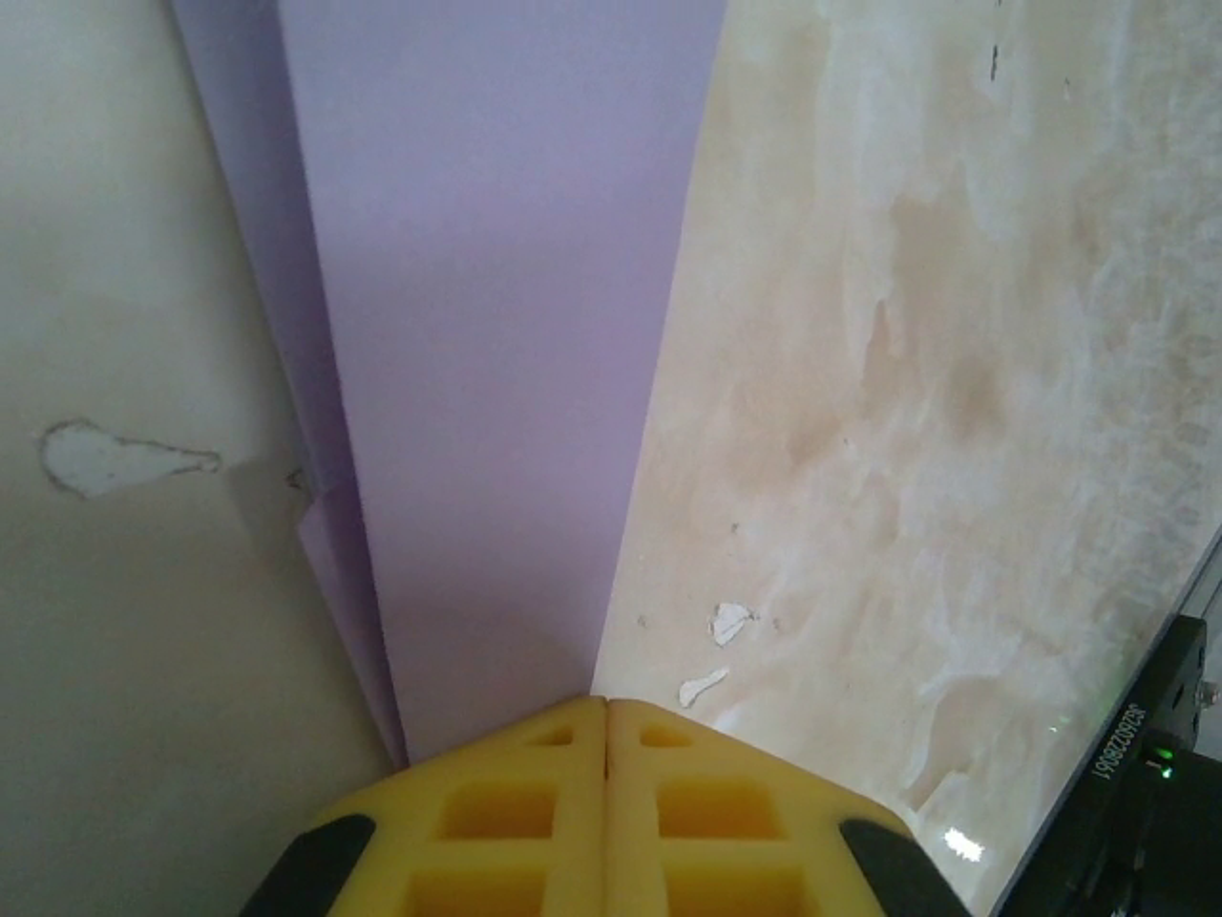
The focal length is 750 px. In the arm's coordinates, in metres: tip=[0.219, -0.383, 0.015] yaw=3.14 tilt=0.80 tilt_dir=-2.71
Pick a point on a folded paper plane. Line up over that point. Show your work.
Folded paper plane: at (497, 383)
Going straight down, the gripper lands at: (588, 730)
Offset right in the picture ~ -0.020 m
Offset up in the picture ~ 0.045 m
Picture right, in the arm's axes = (cos(yaw), sin(yaw)) = (cos(3.14), sin(3.14)) = (-1.000, 0.002)
Picture up, in the arm's axes = (-sin(yaw), cos(yaw)) = (-0.002, -1.000)
Move = offset right * picture right + offset up * picture up = -0.020 * (-1.000, 0.002) + 0.045 * (-0.002, -1.000) = (0.020, -0.045) m
Goal = tip + move = (0.219, -0.383) + (0.020, -0.045) = (0.239, -0.428) m
Length of the move = sqrt(0.020**2 + (-0.045)**2) = 0.049 m
Already lined up (within 0.02 m)? 0.049 >= 0.02, so no
